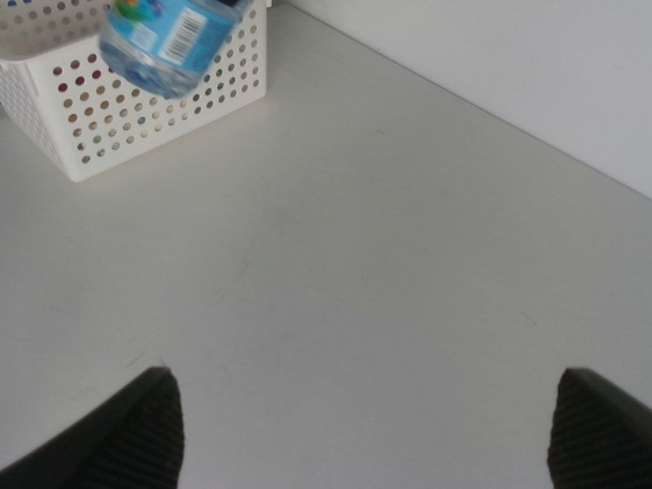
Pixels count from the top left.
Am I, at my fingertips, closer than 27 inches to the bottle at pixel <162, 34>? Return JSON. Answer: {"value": true}
